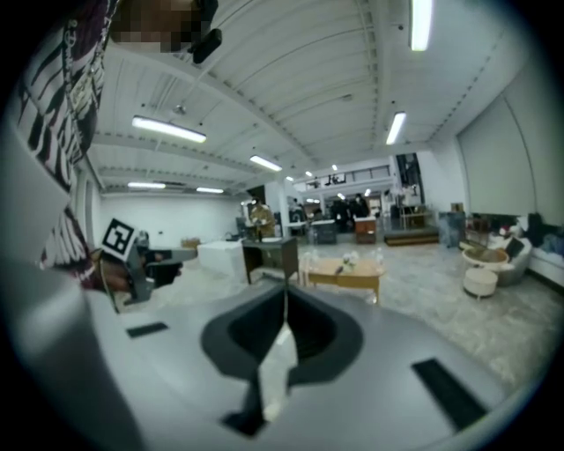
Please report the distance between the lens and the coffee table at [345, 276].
The camera is 47.1in from the coffee table at [345, 276].

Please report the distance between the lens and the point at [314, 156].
The camera is 145.8in from the point at [314, 156].

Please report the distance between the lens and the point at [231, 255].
The camera is 101.6in from the point at [231, 255].

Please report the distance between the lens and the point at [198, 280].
The camera is 93.4in from the point at [198, 280].

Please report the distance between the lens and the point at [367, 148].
The camera is 131.8in from the point at [367, 148].

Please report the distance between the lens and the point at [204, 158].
The camera is 113.1in from the point at [204, 158].

